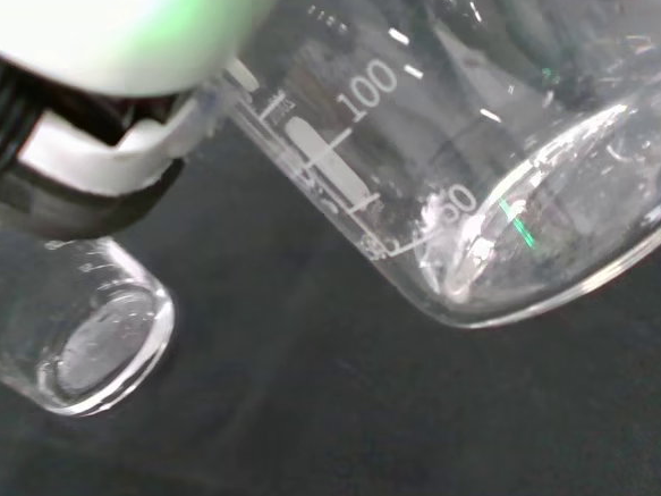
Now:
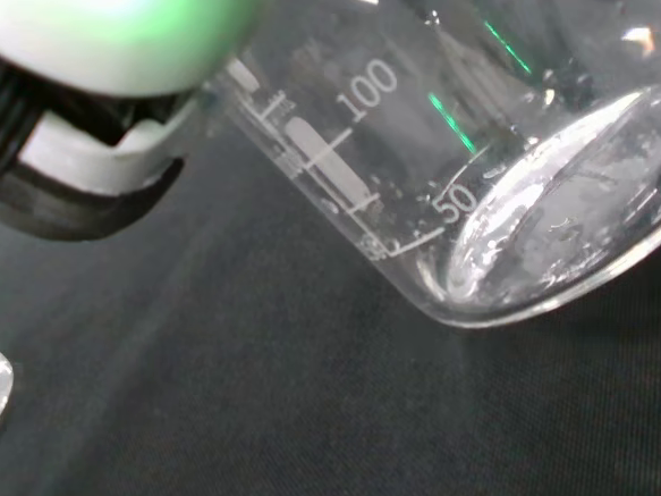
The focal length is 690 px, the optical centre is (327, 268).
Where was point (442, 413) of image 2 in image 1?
[624, 422]
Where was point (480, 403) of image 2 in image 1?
[656, 419]
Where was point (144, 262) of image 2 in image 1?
[286, 215]
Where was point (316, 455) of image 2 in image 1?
[514, 436]
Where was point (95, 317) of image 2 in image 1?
[246, 261]
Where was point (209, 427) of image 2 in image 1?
[403, 393]
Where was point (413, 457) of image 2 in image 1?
[603, 453]
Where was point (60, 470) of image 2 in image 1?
[258, 404]
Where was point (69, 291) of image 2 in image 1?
[205, 226]
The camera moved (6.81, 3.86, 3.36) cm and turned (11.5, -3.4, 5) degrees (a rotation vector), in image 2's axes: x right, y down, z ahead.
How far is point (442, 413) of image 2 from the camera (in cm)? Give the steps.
Match in image 1: (624, 422)
Lens distortion: small
With the camera's turn undone = (624, 422) rotated by (-11.5, 3.4, -5) degrees = (716, 551)
Shift in x = 716 − 442 = 274 px
Pixels from centre = 716 − 327 = 389 px
Depth = (focal length × move right − pixels from centre × move ahead) ÷ shift = (690 × 6.81 − 389 × 3.36) ÷ 274 = (4698.9 − 1307.04) ÷ 274 = 3391.86 ÷ 274 = 12.4 cm
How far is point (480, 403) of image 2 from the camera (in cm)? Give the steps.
Match in image 1: (656, 419)
Lens distortion: small
With the camera's turn undone = (656, 419) rotated by (-11.5, 3.4, -5) degrees = (751, 545)
Shift in x = 751 − 480 = 271 px
Pixels from centre = 751 − 327 = 424 px
Depth = (focal length × move right − pixels from centre × move ahead) ÷ shift = (690 × 6.81 − 424 × 3.36) ÷ 271 = (4698.9 − 1424.64) ÷ 271 = 3274.26 ÷ 271 = 12.1 cm
